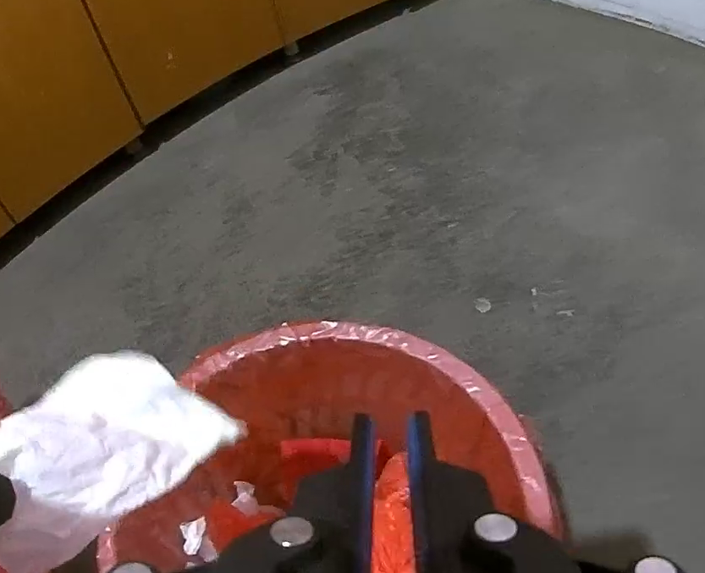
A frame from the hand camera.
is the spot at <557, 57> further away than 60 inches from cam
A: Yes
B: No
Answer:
B
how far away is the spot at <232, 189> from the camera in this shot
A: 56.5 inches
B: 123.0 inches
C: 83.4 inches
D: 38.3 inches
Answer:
D
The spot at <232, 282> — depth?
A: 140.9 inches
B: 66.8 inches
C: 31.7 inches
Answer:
C
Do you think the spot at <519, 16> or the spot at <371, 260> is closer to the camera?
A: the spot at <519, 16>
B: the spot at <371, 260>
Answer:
B
